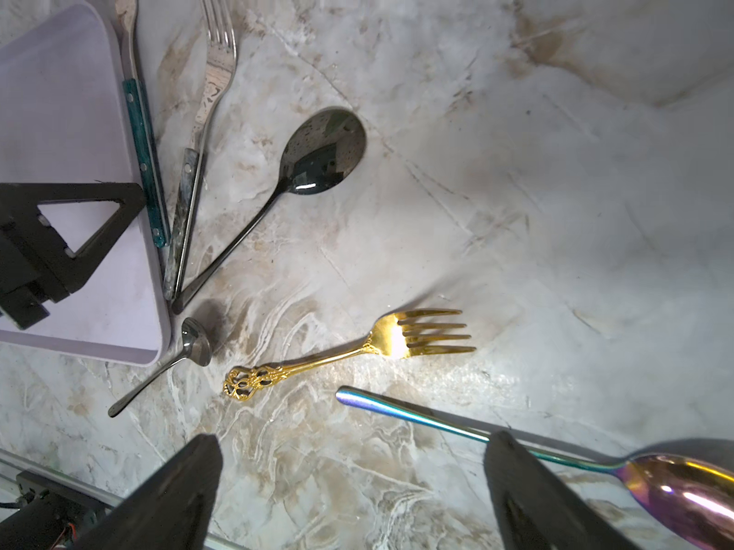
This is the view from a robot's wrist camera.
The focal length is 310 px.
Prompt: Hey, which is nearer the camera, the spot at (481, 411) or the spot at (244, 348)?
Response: the spot at (481, 411)

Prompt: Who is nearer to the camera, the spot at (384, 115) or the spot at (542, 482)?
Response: the spot at (542, 482)

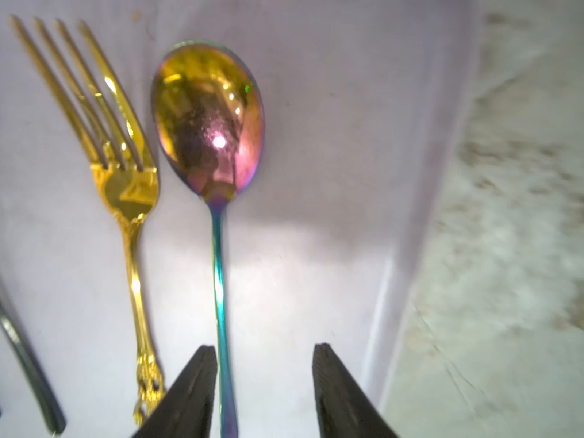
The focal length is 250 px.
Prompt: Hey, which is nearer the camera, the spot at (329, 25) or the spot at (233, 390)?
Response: the spot at (329, 25)

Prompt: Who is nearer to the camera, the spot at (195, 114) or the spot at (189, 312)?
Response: the spot at (195, 114)

